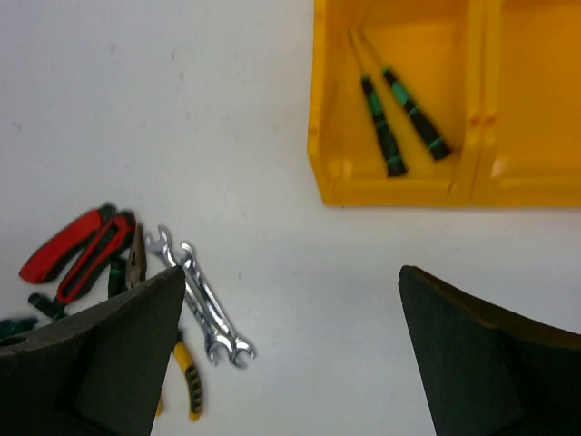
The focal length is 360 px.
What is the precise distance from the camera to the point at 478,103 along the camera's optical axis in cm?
23.4

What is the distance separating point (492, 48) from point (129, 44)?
390mm

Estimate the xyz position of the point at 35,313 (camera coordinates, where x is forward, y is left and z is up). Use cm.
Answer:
(46.3, 34.0, -12.2)

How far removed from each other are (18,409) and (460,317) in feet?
0.322

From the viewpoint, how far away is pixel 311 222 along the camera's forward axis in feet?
1.148

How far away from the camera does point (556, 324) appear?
286 millimetres

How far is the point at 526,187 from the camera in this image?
0.255 metres

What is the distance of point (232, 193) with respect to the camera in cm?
37.7

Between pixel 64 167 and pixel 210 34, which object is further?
pixel 64 167

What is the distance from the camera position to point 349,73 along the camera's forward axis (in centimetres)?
33.5

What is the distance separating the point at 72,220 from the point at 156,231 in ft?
0.426

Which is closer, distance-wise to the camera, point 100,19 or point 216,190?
point 216,190

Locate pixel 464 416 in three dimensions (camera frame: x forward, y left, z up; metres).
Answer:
(0.094, -0.045, -0.052)

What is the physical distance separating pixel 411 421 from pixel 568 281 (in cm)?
17.9

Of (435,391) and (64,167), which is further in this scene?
(64,167)

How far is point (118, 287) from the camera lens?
413 mm

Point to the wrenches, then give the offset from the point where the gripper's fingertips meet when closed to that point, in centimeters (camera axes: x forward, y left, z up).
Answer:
(204, 304), offset (23.1, 9.4, -6.6)

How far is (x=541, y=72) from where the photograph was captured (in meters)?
0.287
